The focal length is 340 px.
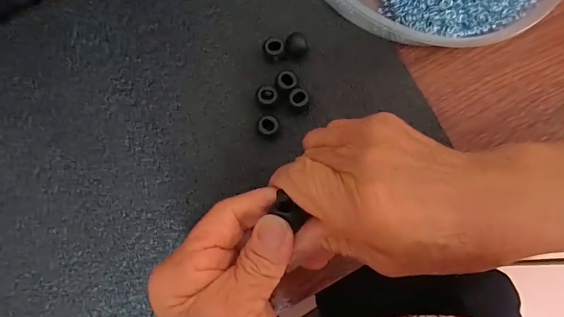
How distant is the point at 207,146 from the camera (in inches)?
9.91

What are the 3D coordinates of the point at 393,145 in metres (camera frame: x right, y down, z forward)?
(0.050, -0.006, 0.154)

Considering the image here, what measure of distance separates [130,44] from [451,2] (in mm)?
241

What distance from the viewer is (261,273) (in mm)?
164

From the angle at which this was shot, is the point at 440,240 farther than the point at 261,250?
No

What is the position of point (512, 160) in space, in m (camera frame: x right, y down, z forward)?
(0.106, 0.001, 0.158)

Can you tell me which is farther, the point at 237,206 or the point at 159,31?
the point at 159,31

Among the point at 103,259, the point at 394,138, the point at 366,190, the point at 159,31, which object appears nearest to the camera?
the point at 366,190

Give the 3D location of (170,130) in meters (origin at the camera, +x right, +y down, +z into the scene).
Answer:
(-0.083, -0.021, 0.254)

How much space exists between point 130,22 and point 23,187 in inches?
5.66

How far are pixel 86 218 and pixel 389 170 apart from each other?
21.0cm

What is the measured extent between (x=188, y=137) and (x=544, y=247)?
21.6 centimetres

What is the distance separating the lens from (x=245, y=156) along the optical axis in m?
0.250

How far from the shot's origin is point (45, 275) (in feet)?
0.774

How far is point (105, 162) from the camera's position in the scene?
0.248m

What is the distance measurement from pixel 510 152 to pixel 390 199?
7.2 cm

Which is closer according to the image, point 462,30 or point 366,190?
point 366,190

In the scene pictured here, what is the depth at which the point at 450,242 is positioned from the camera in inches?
5.51

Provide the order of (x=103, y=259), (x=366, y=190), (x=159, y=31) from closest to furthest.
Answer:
(x=366, y=190) < (x=103, y=259) < (x=159, y=31)

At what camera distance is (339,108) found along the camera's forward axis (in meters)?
0.258

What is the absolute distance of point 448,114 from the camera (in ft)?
0.886

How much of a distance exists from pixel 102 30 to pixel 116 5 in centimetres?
2.3

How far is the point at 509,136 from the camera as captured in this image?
267mm
